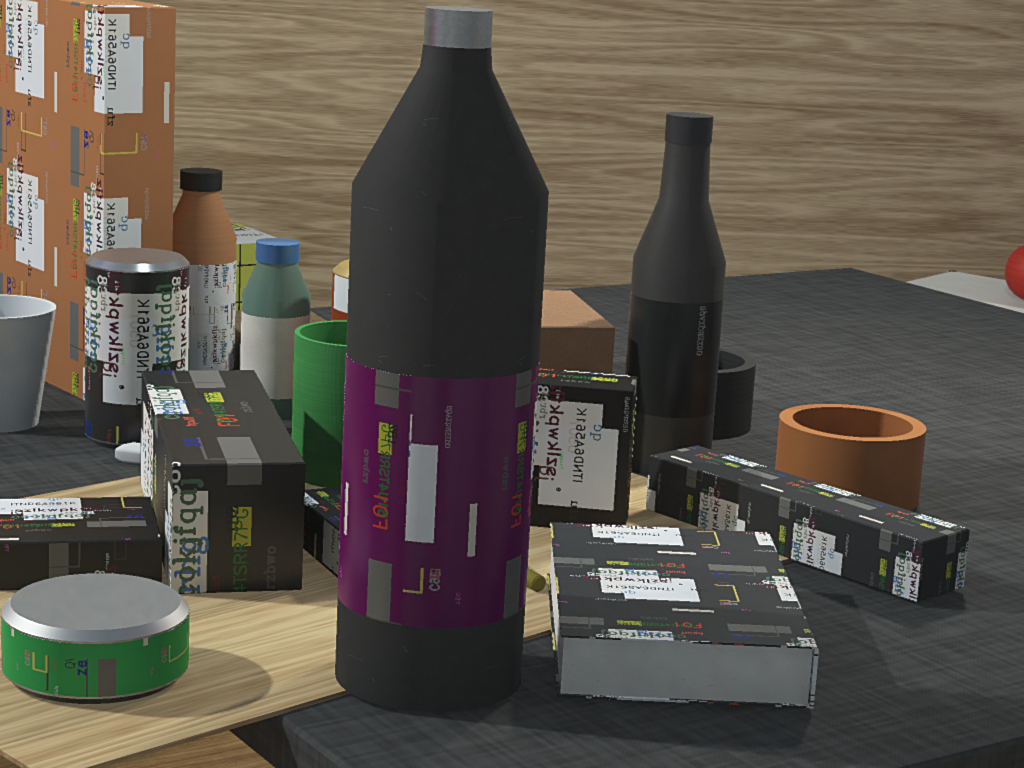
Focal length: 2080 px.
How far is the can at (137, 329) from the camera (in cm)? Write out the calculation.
Actual span: about 12.5 cm
Endpoints: (137, 248), (137, 442)
Apparent span = 442 - 248 = 194 px
Depth = focal length * actual span / apparent span = 2080 * 12.5 / 194 = 134.0 cm
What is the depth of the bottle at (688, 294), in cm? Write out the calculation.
Actual span: about 5.9 cm
Endpoints: (631, 290), (723, 297)
Apparent span = sqrt((723 - 631)^2 + (297 - 290)^2) = 92 px
Depth = focal length * actual span / apparent span = 2080 * 5.9 / 92 = 133.4 cm
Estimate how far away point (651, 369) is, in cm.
133.3
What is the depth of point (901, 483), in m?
1.288
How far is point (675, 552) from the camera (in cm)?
108.8
